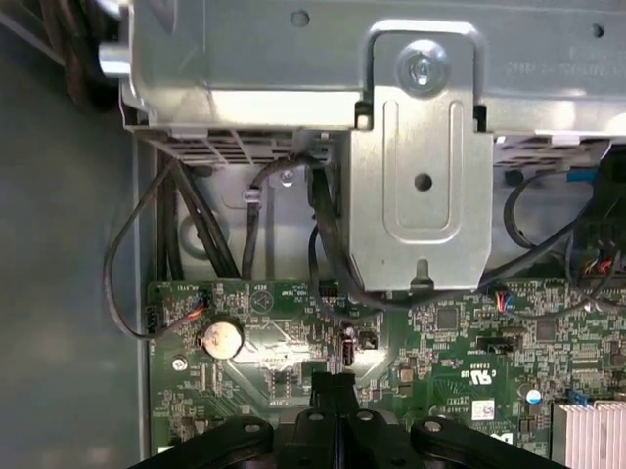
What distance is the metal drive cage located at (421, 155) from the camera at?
127 millimeters.

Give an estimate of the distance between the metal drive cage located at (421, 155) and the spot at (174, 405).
179 millimeters.

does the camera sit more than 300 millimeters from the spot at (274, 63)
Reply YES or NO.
NO.

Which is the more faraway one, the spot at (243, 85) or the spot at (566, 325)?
The spot at (566, 325).

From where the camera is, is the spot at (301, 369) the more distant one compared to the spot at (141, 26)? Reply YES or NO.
YES.

